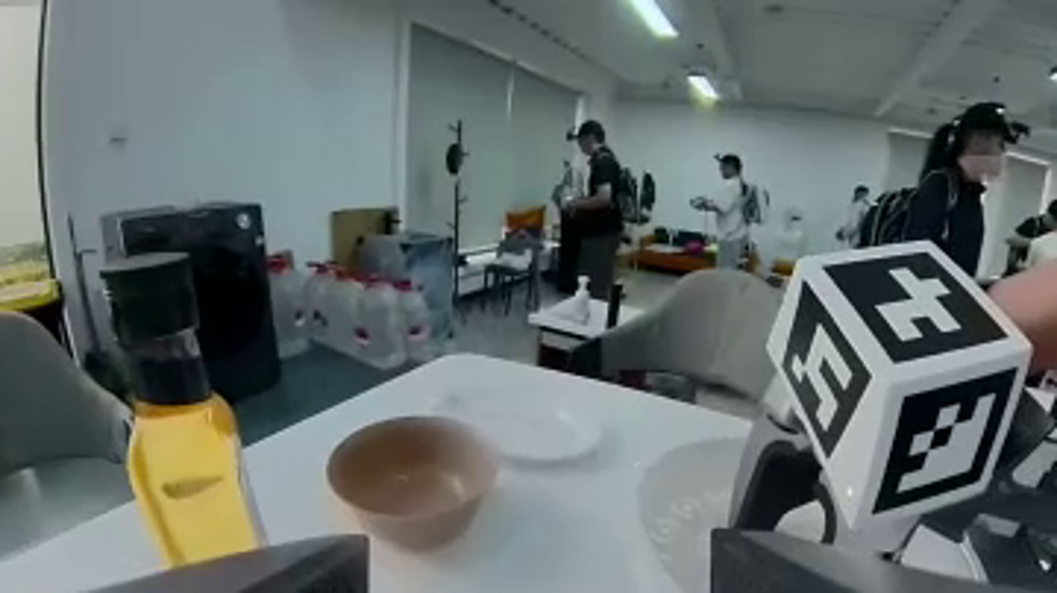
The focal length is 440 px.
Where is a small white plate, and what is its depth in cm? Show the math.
Location: (529, 430)
Edges: (442, 413), (597, 444)
Size in pixels = sqrt((597 - 442)**2 + (444 - 413)**2) = 158 px
Actual size ~ 17.6 cm
Distance = focal length * actual size / size in pixels = 440 * 17.6 / 158 = 49.0 cm
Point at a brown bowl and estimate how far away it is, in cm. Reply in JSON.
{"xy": [412, 477], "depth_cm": 35.7}
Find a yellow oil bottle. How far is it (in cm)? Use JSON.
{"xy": [183, 450], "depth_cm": 13.9}
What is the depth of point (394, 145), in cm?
351.0
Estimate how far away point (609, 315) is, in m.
1.714
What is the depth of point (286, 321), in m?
2.450
